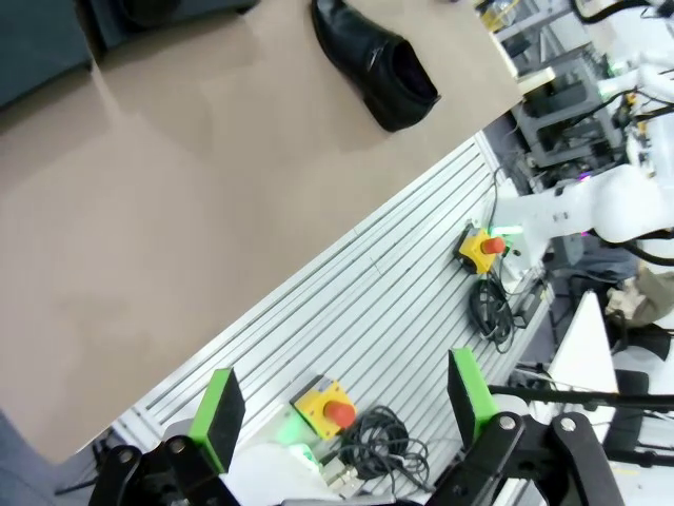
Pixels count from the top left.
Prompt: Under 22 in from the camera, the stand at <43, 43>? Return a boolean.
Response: True

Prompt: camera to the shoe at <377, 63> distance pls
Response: 19.7 in.

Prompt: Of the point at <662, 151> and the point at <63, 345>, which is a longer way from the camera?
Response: The point at <662, 151>.

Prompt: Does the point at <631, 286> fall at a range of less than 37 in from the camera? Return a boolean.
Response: False

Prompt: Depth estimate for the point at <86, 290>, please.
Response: 13.6 in.

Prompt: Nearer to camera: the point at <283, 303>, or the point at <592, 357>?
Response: The point at <283, 303>.

